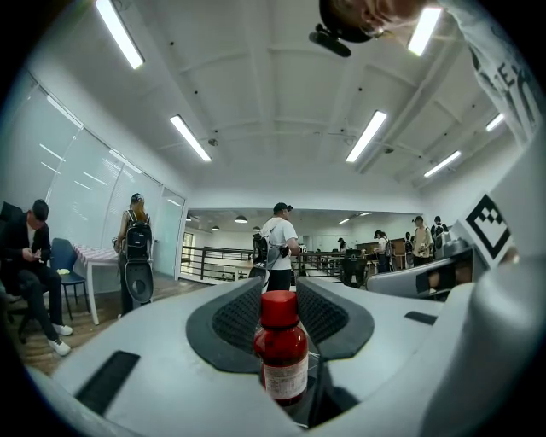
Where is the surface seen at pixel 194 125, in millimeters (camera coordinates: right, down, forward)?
(-1774, -1995, 2173)

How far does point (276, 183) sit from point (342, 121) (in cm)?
224.2

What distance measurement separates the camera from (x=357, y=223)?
16.060 ft

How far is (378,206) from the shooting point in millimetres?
3273

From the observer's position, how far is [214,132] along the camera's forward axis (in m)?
2.693

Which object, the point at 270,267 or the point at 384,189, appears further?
the point at 384,189

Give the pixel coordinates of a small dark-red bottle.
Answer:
[281,354]

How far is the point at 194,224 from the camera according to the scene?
4.840m

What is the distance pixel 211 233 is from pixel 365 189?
5.760 m

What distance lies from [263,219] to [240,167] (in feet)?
6.888

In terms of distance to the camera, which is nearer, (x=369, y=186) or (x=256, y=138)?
(x=256, y=138)

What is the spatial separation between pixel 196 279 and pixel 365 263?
13.378 ft

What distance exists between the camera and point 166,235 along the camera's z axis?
2817 mm

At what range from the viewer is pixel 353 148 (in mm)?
1996

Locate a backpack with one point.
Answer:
[260,248]

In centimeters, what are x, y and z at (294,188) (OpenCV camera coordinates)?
(52.6, -78.9, 349.7)

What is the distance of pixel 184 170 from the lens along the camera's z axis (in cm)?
313.3

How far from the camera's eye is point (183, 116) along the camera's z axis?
1.925 meters

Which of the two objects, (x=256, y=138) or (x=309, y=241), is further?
(x=309, y=241)
